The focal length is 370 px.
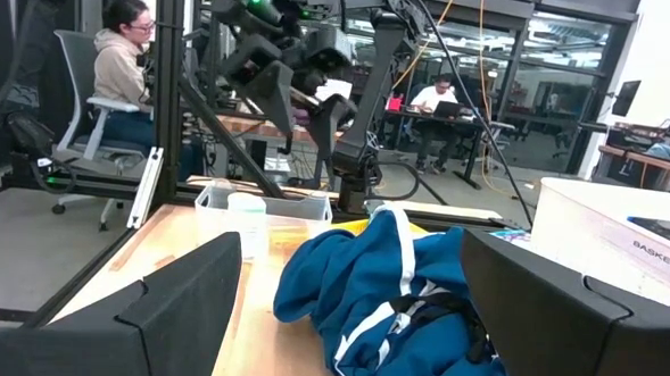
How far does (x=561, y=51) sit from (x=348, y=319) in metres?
5.209

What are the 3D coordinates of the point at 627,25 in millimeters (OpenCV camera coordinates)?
(3285, -1827, 4222)

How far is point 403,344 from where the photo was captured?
0.292 metres

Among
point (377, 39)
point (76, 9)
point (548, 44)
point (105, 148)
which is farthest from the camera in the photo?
point (548, 44)

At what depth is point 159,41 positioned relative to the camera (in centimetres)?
58.7

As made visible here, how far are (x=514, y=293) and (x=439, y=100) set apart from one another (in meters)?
4.136

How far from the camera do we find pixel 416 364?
10.69 inches

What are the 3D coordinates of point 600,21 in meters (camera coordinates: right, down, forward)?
(3.033, -1.913, 4.289)

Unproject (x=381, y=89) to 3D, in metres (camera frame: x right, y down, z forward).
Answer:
(0.083, -0.176, 0.663)

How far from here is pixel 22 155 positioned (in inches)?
24.95

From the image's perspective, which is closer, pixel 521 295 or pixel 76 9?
pixel 521 295

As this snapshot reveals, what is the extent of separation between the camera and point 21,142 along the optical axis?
2.058 ft

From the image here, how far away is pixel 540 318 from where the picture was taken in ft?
0.248

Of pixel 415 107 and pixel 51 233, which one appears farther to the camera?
pixel 415 107

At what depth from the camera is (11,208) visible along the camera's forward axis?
2.298 metres

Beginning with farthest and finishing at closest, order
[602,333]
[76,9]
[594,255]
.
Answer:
[76,9] > [594,255] > [602,333]

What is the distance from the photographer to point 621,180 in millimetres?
3114

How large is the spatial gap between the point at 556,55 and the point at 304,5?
196.19 inches

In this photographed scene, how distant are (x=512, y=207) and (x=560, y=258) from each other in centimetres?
352.4

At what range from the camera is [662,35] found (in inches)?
146.58

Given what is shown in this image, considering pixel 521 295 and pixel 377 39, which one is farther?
pixel 377 39

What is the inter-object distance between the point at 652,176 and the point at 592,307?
3729 millimetres

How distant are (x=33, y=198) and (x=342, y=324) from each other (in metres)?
2.997
